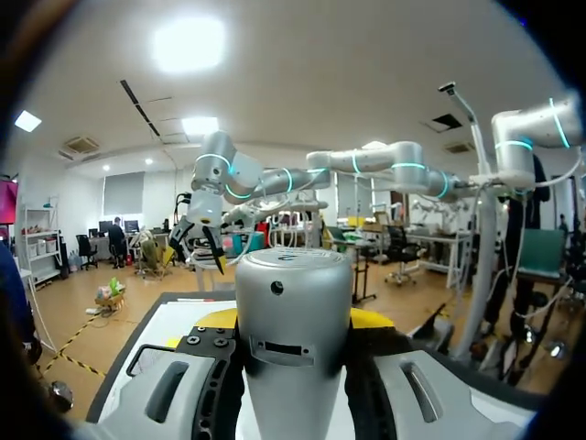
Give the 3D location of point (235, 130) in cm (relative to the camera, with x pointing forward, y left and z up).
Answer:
(309.3, 112.8, 175.1)

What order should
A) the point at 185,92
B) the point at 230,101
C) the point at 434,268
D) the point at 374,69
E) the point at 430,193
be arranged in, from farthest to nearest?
the point at 434,268, the point at 230,101, the point at 185,92, the point at 374,69, the point at 430,193

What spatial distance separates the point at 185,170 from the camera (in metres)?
4.245

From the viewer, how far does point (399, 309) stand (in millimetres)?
1834

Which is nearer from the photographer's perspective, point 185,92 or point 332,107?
point 185,92

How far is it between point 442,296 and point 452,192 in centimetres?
205.1

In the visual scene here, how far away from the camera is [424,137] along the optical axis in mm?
2893

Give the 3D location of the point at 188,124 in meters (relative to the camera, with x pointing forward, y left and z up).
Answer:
(2.482, 1.797, 1.683)

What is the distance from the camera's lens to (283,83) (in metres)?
1.857

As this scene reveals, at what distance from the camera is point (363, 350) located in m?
0.061

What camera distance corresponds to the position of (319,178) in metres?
0.787

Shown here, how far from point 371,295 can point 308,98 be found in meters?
2.742

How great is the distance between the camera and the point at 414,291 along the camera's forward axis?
2259 mm

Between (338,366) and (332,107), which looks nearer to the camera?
(338,366)

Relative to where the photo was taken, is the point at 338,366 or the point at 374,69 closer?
the point at 338,366

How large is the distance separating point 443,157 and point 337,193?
10.261 feet

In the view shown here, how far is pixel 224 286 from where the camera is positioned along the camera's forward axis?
226.8 cm

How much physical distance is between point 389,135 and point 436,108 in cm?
127.4

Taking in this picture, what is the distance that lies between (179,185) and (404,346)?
207.98 inches

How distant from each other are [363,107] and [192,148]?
3.327 metres

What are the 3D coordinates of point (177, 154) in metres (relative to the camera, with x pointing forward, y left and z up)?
(3.483, 2.676, 1.607)

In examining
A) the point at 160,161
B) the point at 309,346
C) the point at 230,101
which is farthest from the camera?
the point at 160,161

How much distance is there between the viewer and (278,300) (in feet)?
0.218
